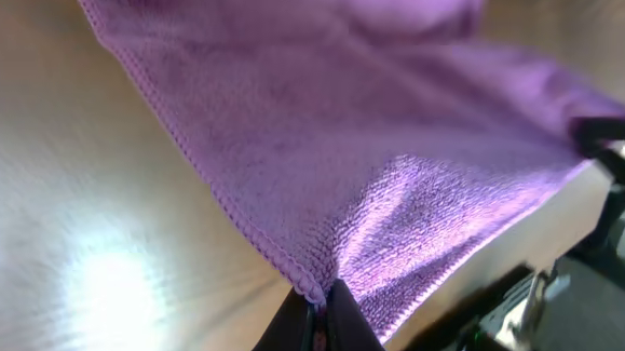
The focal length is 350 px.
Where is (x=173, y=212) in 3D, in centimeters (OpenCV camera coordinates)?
(-8.3, 2.2, 21.1)

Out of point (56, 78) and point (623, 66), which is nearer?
point (56, 78)

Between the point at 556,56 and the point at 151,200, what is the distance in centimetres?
48.2

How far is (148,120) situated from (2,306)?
11.7cm

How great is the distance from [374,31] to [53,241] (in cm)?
22.6

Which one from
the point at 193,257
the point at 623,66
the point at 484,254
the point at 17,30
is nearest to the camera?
the point at 17,30

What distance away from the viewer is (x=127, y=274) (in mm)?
208

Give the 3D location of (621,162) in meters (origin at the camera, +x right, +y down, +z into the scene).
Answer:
(0.195, -0.008, 0.217)

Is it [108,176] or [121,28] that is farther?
[108,176]

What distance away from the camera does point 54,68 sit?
6.19 inches

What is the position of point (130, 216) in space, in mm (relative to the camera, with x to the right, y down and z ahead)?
(-102, 23, 198)

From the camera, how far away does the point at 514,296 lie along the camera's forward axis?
549 millimetres

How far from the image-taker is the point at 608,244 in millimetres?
1467

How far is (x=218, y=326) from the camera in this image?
0.26 meters

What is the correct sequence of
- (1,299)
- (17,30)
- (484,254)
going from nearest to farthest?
(17,30) < (1,299) < (484,254)

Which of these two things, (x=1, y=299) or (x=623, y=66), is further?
(x=623, y=66)

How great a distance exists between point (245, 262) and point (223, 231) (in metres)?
0.03

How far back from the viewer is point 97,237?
191 mm

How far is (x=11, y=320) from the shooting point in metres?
0.18

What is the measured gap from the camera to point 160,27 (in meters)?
0.16

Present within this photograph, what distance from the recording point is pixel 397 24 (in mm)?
249

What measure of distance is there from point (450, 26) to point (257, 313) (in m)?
0.28

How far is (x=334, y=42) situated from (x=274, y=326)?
0.624 feet
